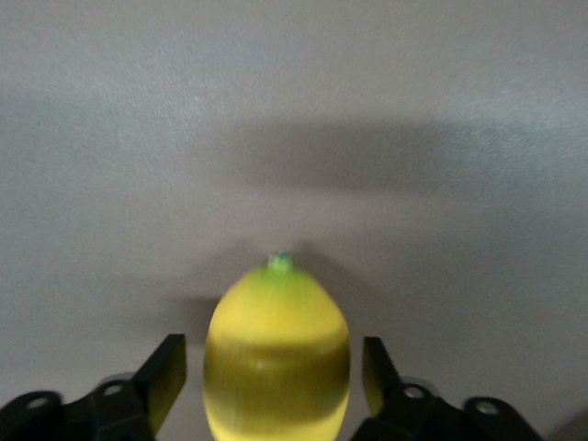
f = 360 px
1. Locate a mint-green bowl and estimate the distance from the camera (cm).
I can't tell, because I don't see any mint-green bowl.
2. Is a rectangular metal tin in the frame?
no
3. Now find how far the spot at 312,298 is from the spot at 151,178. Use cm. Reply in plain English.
Straight line: 9.1 cm.
